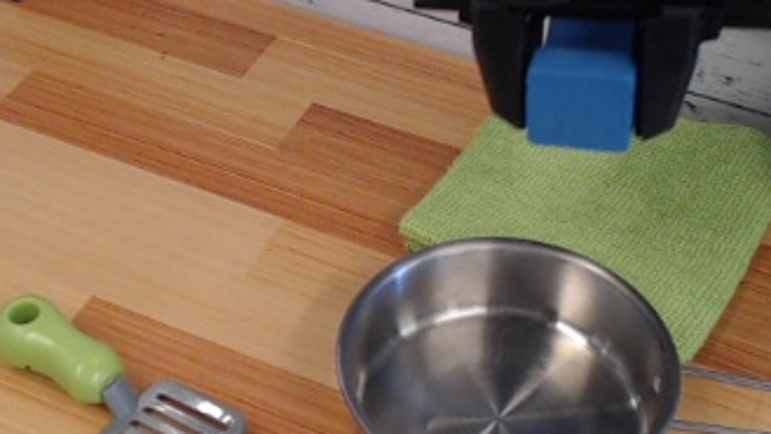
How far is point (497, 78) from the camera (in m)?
0.41
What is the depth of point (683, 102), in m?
0.41
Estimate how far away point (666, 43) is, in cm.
38.7
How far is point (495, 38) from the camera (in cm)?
40.1
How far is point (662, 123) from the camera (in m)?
0.41
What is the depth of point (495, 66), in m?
0.41
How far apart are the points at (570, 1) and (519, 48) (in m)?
0.02
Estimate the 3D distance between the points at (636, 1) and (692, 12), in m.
0.02
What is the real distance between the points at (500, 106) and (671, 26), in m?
0.06
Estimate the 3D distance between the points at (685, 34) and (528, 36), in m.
0.05
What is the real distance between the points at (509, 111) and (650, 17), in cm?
5.4
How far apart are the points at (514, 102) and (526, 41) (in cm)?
1.9
